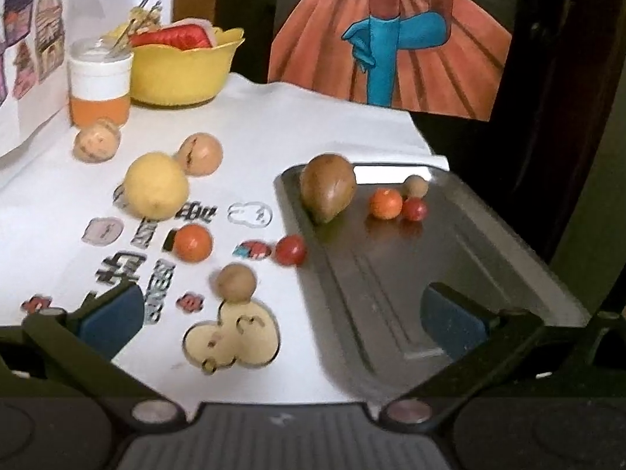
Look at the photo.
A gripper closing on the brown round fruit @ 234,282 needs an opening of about 2.8 centimeters.
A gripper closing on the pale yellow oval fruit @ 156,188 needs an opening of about 5.5 centimeters.
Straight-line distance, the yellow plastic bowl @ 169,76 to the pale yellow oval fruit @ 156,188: 26.5 centimeters.
